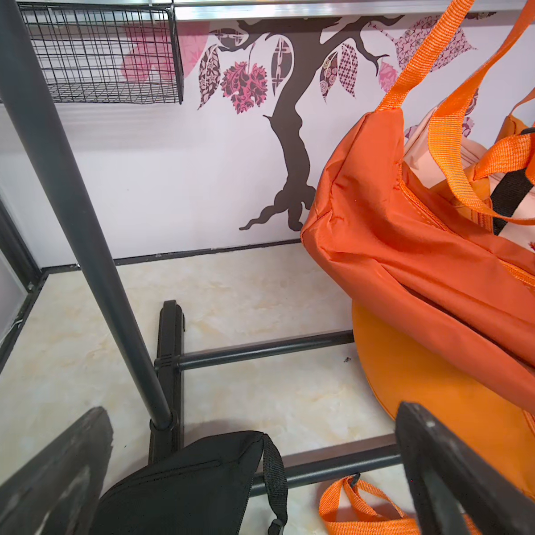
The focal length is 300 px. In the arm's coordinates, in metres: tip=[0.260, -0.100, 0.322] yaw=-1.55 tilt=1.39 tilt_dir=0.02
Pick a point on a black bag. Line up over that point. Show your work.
Black bag: pixel (185, 495)
Going straight down, the gripper lands: below the image
Gap right in the image: about -0.069 m
Gap up in the image: about 0.058 m
Image right, in the arm's axes = (cos(yaw), sin(yaw)) = (cos(-1.55), sin(-1.55)) = (0.021, -1.000)
Image up, in the arm's axes = (-sin(yaw), cos(yaw)) = (1.000, 0.021)
Move = gap right * image right + gap up * image up = -0.069 * (0.021, -1.000) + 0.058 * (1.000, 0.021) = (0.057, 0.070) m
Target = tip + move = (0.260, -0.100) + (0.057, 0.070) = (0.317, -0.030) m
Distance to move = sqrt(0.057^2 + 0.070^2) = 0.090 m
Lined up before moving (within 0.02 m)? 0.090 >= 0.02, so no
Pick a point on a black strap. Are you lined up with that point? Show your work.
Black strap: pixel (274, 469)
Going straight down, the gripper lands: below the image
Gap right in the image: about 0.022 m
Gap up in the image: about 0.080 m
Image right, in the arm's axes = (cos(yaw), sin(yaw)) = (cos(-1.55), sin(-1.55)) = (0.021, -1.000)
Image up, in the arm's axes = (-sin(yaw), cos(yaw)) = (1.000, 0.021)
Move = gap right * image right + gap up * image up = 0.022 * (0.021, -1.000) + 0.080 * (1.000, 0.021) = (0.080, -0.020) m
Target = tip + move = (0.260, -0.100) + (0.080, -0.020) = (0.340, -0.120) m
Distance to move = sqrt(0.080^2 + (-0.020)^2) = 0.082 m
Lined up (within 0.02 m)? 0.082 >= 0.02, so no
